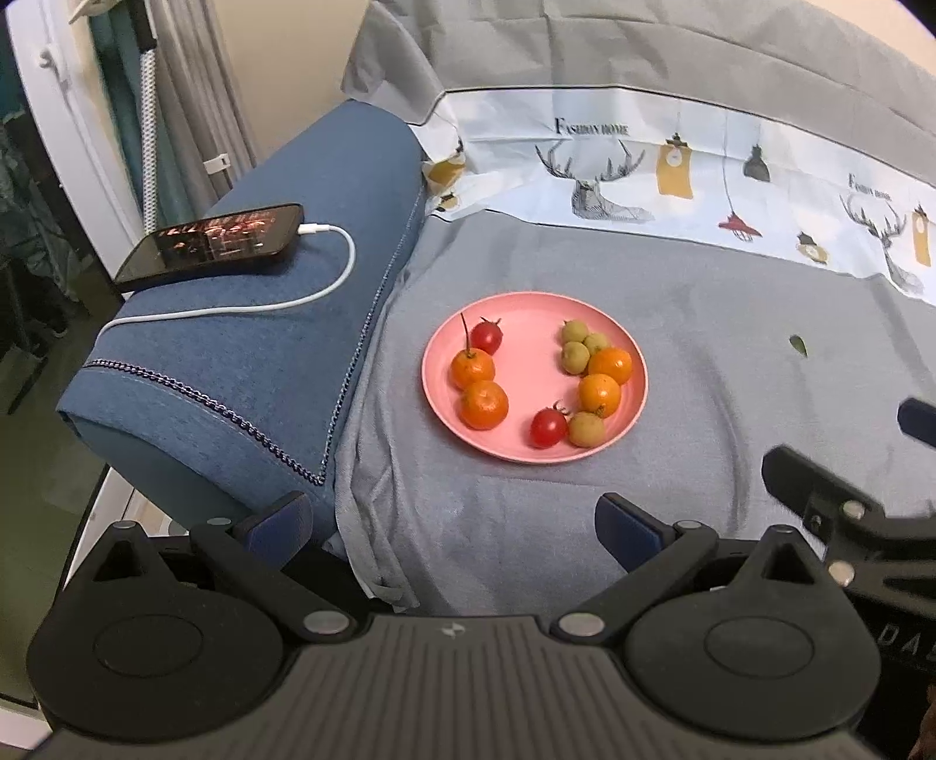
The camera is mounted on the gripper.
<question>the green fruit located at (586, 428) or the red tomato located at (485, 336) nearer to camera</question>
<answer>the green fruit</answer>
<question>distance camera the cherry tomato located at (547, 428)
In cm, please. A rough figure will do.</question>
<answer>roughly 34 centimetres</answer>
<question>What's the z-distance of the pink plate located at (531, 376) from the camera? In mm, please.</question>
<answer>roughly 397 millimetres</answer>
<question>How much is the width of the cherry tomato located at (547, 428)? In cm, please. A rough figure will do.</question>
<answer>roughly 3 centimetres</answer>
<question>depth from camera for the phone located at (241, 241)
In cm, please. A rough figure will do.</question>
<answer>roughly 29 centimetres</answer>
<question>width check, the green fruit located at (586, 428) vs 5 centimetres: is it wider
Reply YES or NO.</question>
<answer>NO</answer>
